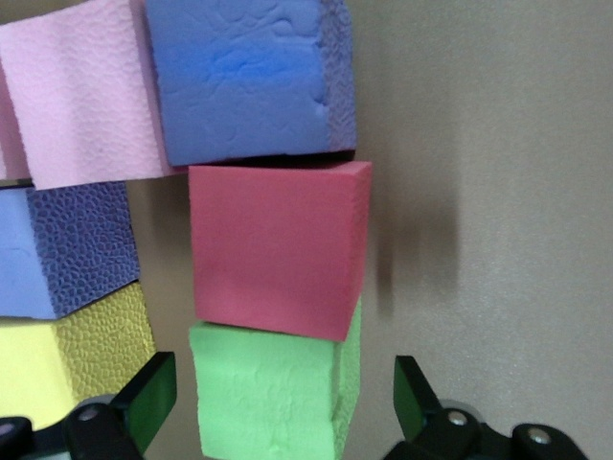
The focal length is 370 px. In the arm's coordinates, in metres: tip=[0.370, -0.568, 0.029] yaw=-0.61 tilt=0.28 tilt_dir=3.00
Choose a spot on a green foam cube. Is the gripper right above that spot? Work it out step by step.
Green foam cube: at (268, 393)
Going straight down, the gripper lands at: (286, 374)
Gap right in the picture ≈ 0.001 m
Gap up in the picture ≈ 0.007 m (as if seen from straight overhead; perspective puts the point's pixel below the landing spot)
Picture right, in the arm's axes = (cos(yaw), sin(yaw)) = (cos(-0.61), sin(-0.61)) = (0.820, -0.573)
Picture up, in the arm's axes = (-sin(yaw), cos(yaw)) = (0.573, 0.820)
Move = gap right × picture right + gap up × picture up = 0.001 × (0.820, -0.573) + 0.007 × (0.573, 0.820) = (0.005, 0.005) m
Goal = tip + move = (0.370, -0.568) + (0.005, 0.005) = (0.375, -0.563) m
Length of the move = √(0.005² + 0.005²) = 0.007 m
Lined up (within 0.02 m)? 0.007 < 0.02, so yes
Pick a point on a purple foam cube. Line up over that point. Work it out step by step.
Purple foam cube: at (88, 101)
Going straight down, the gripper lands at: (286, 374)
Gap right in the picture ≈ -0.061 m
Gap up in the picture ≈ 0.116 m
Picture right, in the arm's axes = (cos(yaw), sin(yaw)) = (cos(-0.61), sin(-0.61)) = (0.820, -0.573)
Picture up, in the arm's axes = (-sin(yaw), cos(yaw)) = (0.573, 0.820)
Move = gap right × picture right + gap up × picture up = -0.061 × (0.820, -0.573) + 0.116 × (0.573, 0.820) = (0.016, 0.130) m
Goal = tip + move = (0.370, -0.568) + (0.016, 0.130) = (0.386, -0.438) m
Length of the move = √(0.016² + 0.130²) = 0.131 m
Lined up to begin with (within 0.02 m)? 0.131 ≥ 0.02, so no
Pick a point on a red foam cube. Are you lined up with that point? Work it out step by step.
Red foam cube: at (278, 249)
Going straight down, the gripper lands at: (286, 374)
Gap right in the picture ≈ 0.007 m (as if seen from straight overhead; perspective puts the point's pixel left of the landing spot)
Gap up in the picture ≈ 0.063 m
Picture right, in the arm's axes = (cos(yaw), sin(yaw)) = (cos(-0.61), sin(-0.61)) = (0.820, -0.573)
Picture up, in the arm's axes = (-sin(yaw), cos(yaw)) = (0.573, 0.820)
Move = gap right × picture right + gap up × picture up = 0.007 × (0.820, -0.573) + 0.063 × (0.573, 0.820) = (0.042, 0.048) m
Goal = tip + move = (0.370, -0.568) + (0.042, 0.048) = (0.412, -0.520) m
Length of the move = √(0.042² + 0.048²) = 0.064 m
Lined up (within 0.02 m)? 0.064 ≥ 0.02, so no
